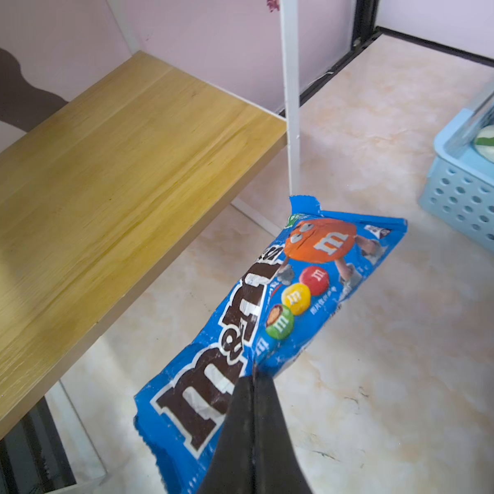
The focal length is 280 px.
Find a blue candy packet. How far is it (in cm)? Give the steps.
Position in the image: (327, 251)
Opposite edges: (221, 303), (293, 361)
Span in the image = √((293 − 221)² + (361 − 303)²) = 92 px
Real span ≈ 3.9 cm
Distance = focal length × real span / span in the image = 280 × 3.9 / 92 = 11.9 cm
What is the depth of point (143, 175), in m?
0.193
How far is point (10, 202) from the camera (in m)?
0.204
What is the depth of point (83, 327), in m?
0.146
